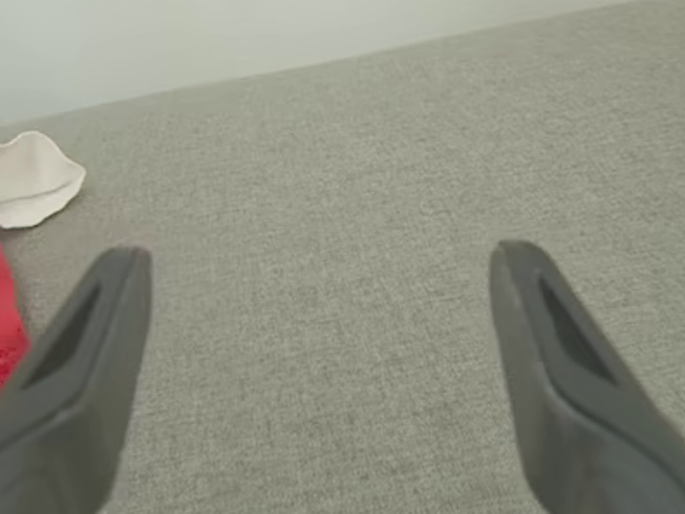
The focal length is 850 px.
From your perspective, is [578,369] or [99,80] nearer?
[578,369]

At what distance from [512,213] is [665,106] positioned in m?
0.105

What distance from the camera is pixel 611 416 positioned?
0.267 ft

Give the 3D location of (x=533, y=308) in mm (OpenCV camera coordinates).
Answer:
(22, 6, 96)

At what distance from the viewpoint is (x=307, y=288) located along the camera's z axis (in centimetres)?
27.2

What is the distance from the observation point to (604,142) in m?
0.326

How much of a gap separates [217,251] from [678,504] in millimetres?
236

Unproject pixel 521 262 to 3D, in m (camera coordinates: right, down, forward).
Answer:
(0.023, 0.001, 0.104)

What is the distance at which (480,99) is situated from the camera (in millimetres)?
374

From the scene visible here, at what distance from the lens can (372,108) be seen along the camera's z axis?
1.252 feet

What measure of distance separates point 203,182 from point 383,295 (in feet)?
0.355

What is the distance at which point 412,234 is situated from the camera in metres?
0.288

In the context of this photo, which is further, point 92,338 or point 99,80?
point 99,80

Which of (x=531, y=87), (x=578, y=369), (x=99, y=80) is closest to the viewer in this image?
(x=578, y=369)

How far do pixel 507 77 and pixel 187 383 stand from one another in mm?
228

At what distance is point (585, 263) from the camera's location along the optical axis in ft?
0.869

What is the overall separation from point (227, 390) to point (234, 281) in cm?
5.0

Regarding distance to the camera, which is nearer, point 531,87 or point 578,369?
point 578,369

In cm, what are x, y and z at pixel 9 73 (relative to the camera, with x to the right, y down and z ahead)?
(-23.0, -12.8, 58.5)

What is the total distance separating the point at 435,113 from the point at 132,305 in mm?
280

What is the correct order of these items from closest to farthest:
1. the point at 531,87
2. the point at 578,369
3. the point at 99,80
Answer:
1. the point at 578,369
2. the point at 531,87
3. the point at 99,80

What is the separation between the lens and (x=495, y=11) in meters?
0.602

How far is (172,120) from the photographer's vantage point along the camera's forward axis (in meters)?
0.403
